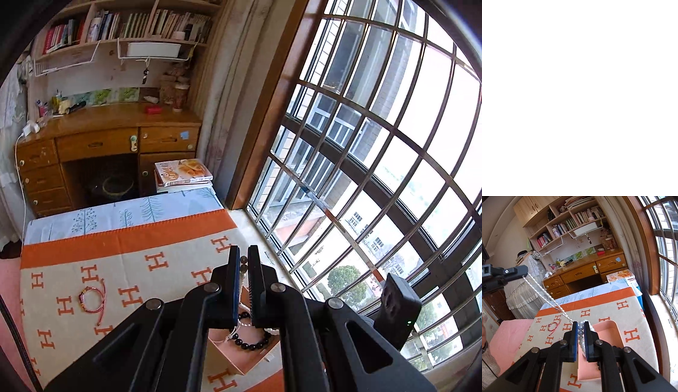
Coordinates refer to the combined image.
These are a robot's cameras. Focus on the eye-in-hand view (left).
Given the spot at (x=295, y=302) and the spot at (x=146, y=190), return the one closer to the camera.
the spot at (x=295, y=302)

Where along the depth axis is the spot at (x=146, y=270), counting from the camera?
357 millimeters

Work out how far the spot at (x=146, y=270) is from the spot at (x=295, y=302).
385 millimeters

